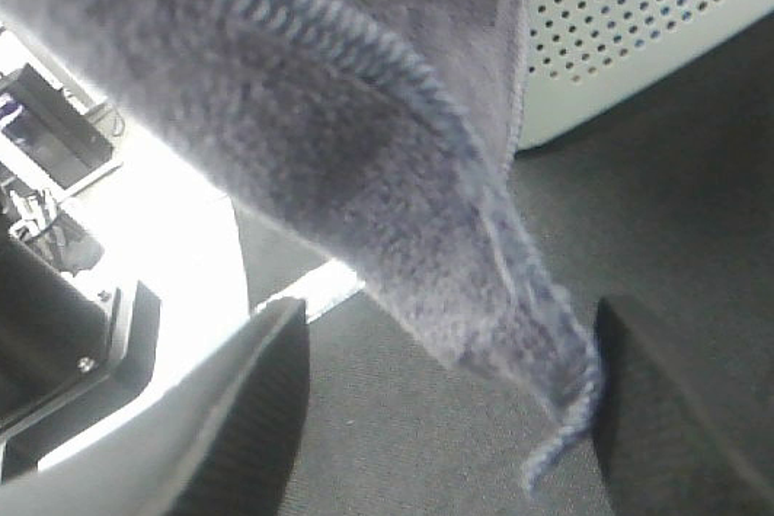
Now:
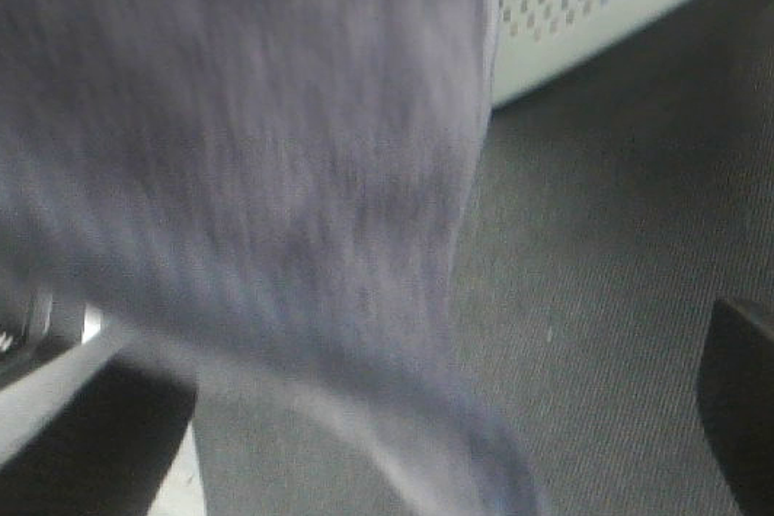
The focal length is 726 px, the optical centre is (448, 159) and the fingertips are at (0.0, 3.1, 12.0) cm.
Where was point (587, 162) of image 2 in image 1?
[624, 195]
